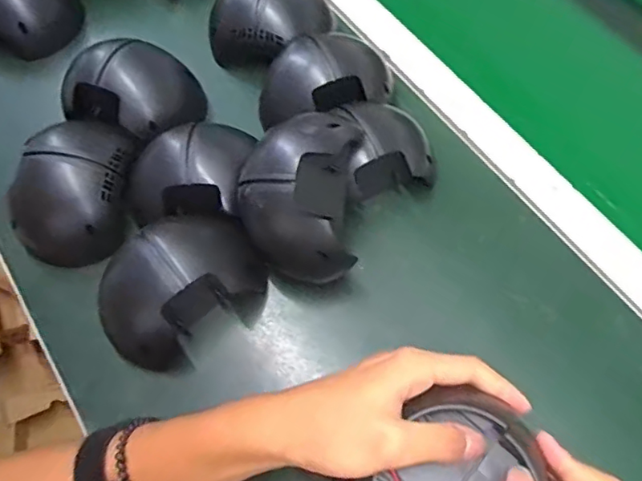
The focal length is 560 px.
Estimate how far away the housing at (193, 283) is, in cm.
43.6
